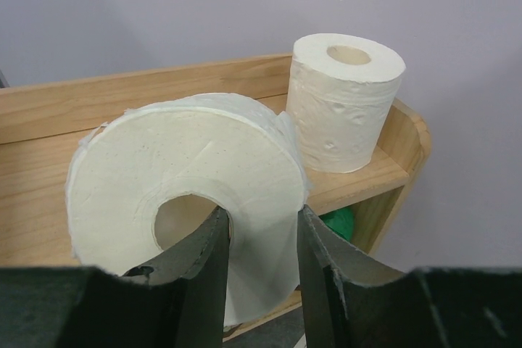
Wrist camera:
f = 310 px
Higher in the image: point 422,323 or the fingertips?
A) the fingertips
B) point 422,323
A
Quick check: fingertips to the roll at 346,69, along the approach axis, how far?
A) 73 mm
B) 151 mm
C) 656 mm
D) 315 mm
B
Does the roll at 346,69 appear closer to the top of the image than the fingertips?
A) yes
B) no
A
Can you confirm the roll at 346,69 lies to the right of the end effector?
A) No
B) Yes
B
